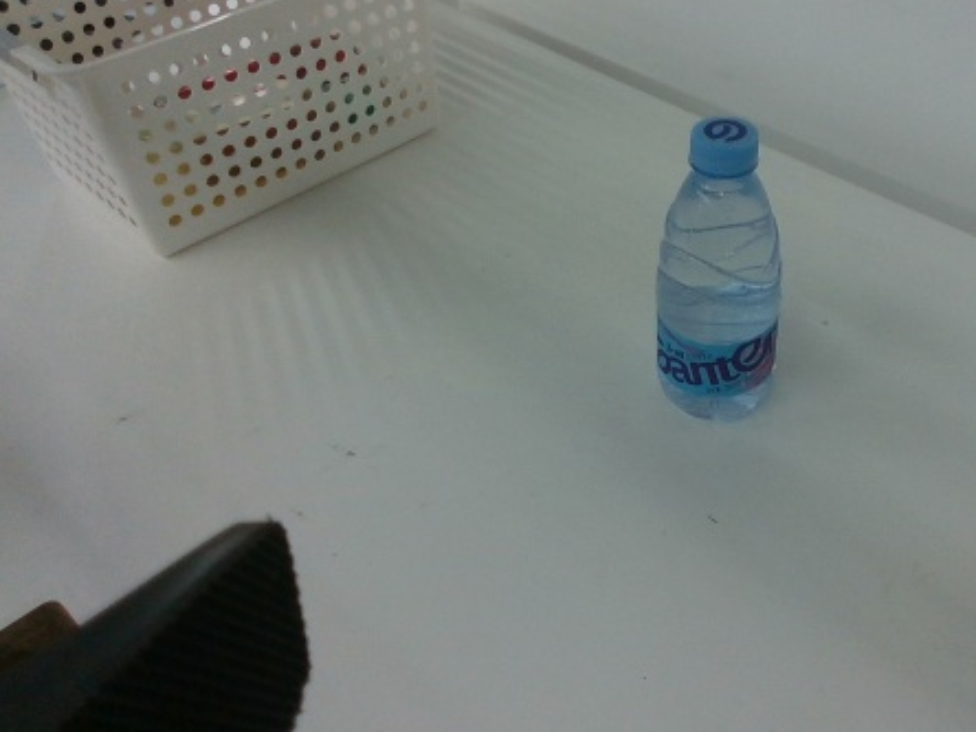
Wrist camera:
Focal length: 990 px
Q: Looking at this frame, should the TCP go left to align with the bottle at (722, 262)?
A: no
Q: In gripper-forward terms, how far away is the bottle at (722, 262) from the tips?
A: 36 centimetres
